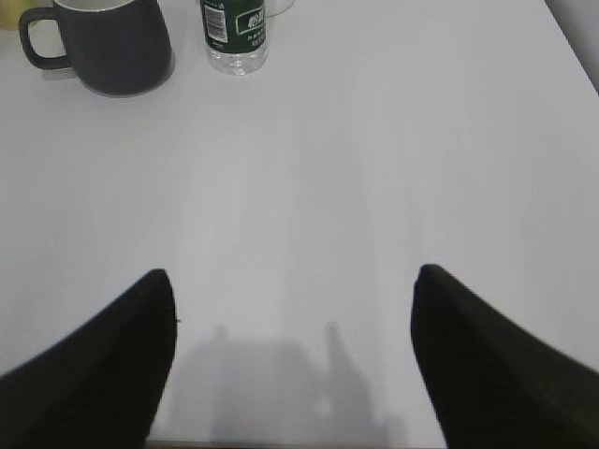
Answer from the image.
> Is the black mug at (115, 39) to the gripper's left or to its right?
left
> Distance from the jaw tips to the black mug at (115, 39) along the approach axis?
Still 11.1 inches.
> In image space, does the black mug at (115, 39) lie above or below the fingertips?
In the picture, the black mug at (115, 39) is above the fingertips.
